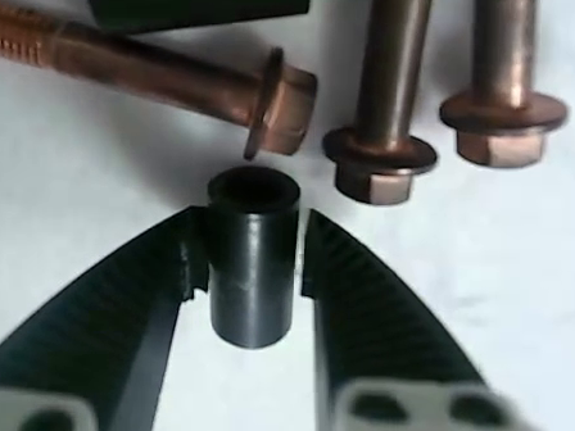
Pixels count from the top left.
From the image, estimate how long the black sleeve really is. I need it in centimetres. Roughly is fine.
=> 4
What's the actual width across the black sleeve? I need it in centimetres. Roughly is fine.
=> 2
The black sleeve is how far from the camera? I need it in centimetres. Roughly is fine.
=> 11
